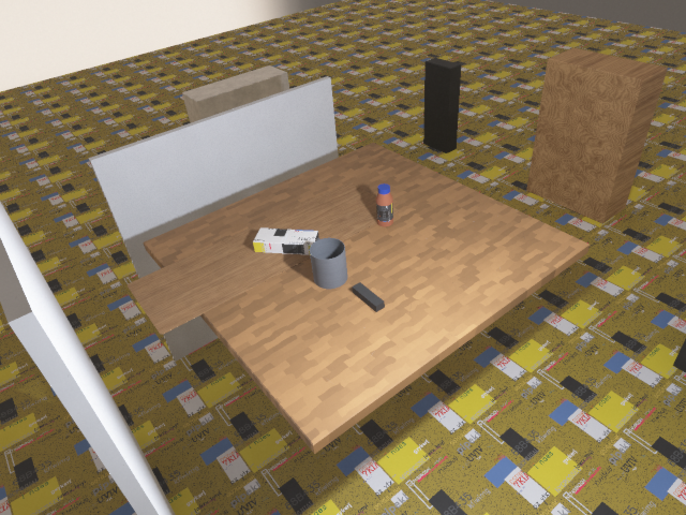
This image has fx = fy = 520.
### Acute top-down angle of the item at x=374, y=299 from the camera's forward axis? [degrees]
33

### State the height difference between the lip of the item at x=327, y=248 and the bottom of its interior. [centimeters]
7.8

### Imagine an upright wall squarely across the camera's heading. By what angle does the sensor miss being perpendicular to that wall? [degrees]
52

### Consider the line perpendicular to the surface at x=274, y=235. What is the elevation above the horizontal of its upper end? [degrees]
90

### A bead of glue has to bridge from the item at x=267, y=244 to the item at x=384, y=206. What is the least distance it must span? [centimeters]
15.9

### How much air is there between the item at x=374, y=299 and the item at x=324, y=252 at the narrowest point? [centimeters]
3.5

